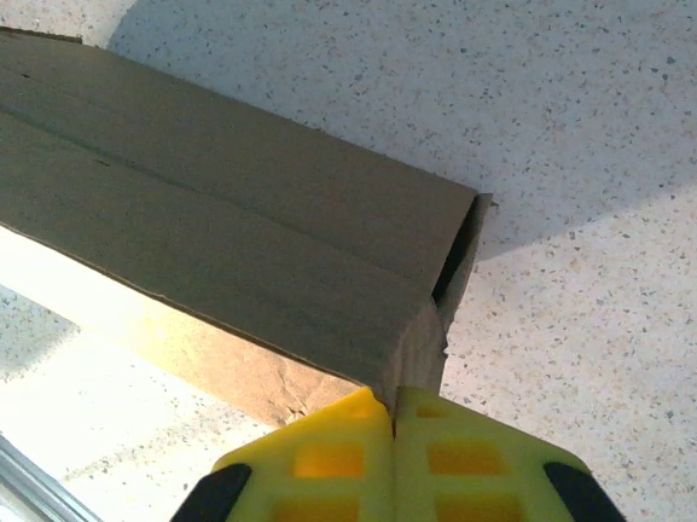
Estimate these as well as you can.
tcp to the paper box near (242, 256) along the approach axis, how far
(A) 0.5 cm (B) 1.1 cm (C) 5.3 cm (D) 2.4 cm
C
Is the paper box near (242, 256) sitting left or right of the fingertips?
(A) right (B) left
B
